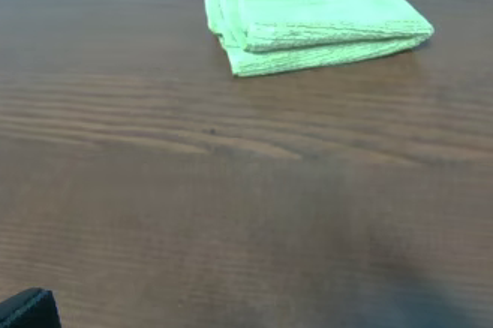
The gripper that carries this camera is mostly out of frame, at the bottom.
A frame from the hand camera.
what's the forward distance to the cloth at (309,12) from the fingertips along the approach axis About 312 mm along the axis.
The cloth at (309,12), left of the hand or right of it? The answer is right.
